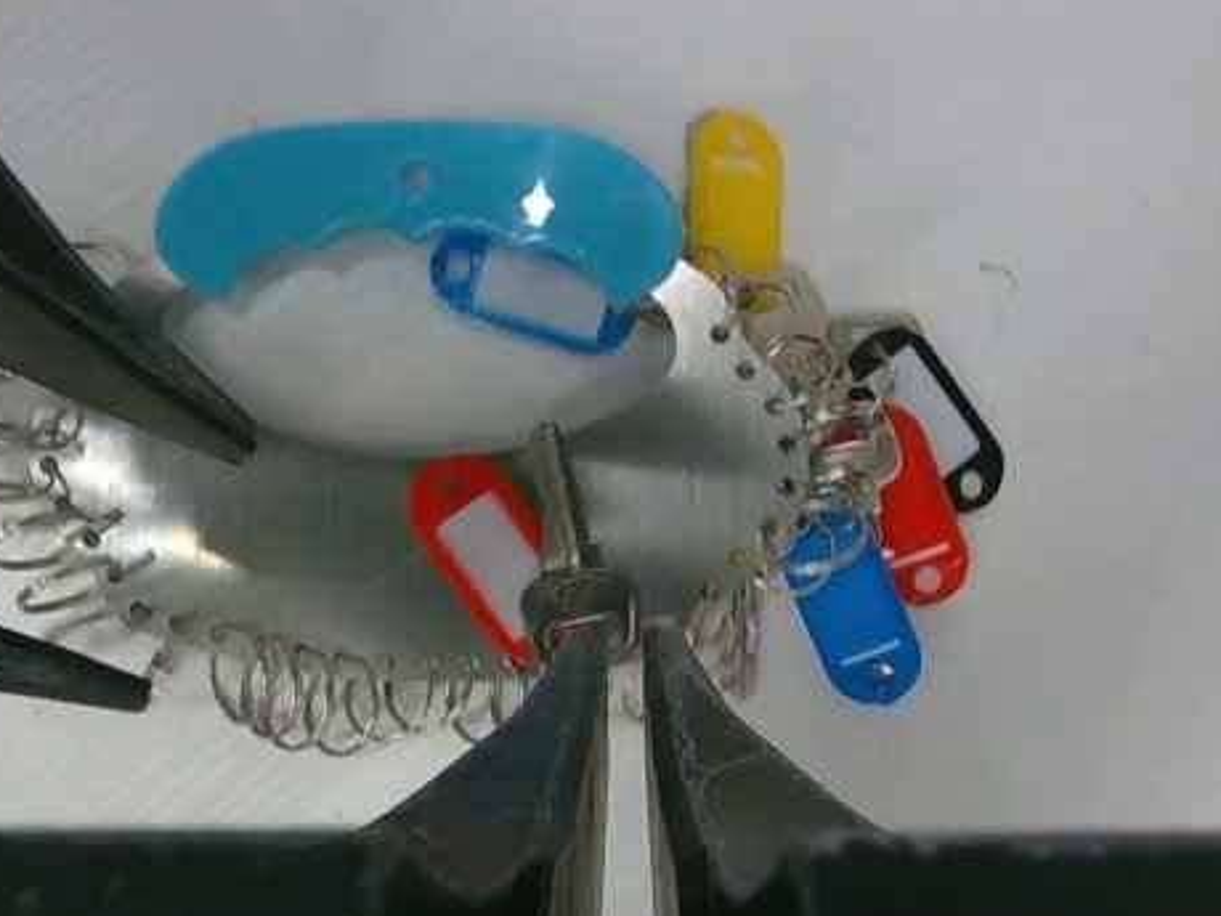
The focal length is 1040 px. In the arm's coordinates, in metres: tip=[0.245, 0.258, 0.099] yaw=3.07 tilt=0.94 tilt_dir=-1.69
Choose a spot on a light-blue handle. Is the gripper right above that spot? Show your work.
Light-blue handle: at (548, 192)
Spot straight below the gripper: (608, 625)
Gap right in the image ≈ -0.014 m
Gap up in the image ≈ 0.095 m
Image right, in the arm's axes = (cos(yaw), sin(yaw)) = (cos(3.07), sin(3.07)) = (-0.997, 0.072)
Image up, in the arm's axes = (-sin(yaw), cos(yaw)) = (-0.072, -0.997)
Move = gap right × image right + gap up × image up = -0.014 × (-0.997, 0.072) + 0.095 × (-0.072, -0.997) = (0.007, -0.096) m
Target = tip + move = (0.245, 0.258) + (0.007, -0.096) = (0.252, 0.162) m
Distance to move = √(0.007² + (-0.096)²) = 0.096 m
Lined up (within 0.02 m)? 0.096 ≥ 0.02, so no
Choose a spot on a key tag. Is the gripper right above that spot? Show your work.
Key tag: at (537, 298)
Spot straight below the gripper: (608, 625)
Gap right in the image ≈ -0.016 m
Gap up in the image ≈ 0.075 m
Image right, in the arm's axes = (cos(yaw), sin(yaw)) = (cos(3.07), sin(3.07)) = (-0.997, 0.072)
Image up, in the arm's axes = (-sin(yaw), cos(yaw)) = (-0.072, -0.997)
Move = gap right × image right + gap up × image up = -0.016 × (-0.997, 0.072) + 0.075 × (-0.072, -0.997) = (0.011, -0.076) m
Target = tip + move = (0.245, 0.258) + (0.011, -0.076) = (0.256, 0.182) m
Distance to move = √(0.011² + (-0.076)²) = 0.077 m
Lined up (within 0.02 m)? 0.077 ≥ 0.02, so no
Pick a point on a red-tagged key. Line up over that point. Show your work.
Red-tagged key: at (471, 519)
Spot straight below the gripper: (608, 625)
Gap right in the image ≈ -0.030 m
Gap up in the image ≈ 0.023 m
Image right, in the arm's axes = (cos(yaw), sin(yaw)) = (cos(3.07), sin(3.07)) = (-0.997, 0.072)
Image up, in the arm's axes = (-sin(yaw), cos(yaw)) = (-0.072, -0.997)
Move = gap right × image right + gap up × image up = -0.030 × (-0.997, 0.072) + 0.023 × (-0.072, -0.997) = (0.028, -0.025) m
Target = tip + move = (0.245, 0.258) + (0.028, -0.025) = (0.273, 0.233) m
Distance to move = √(0.028² + (-0.025)²) = 0.038 m
Lined up before moving (within 0.02 m)? 0.038 ≥ 0.02, so no
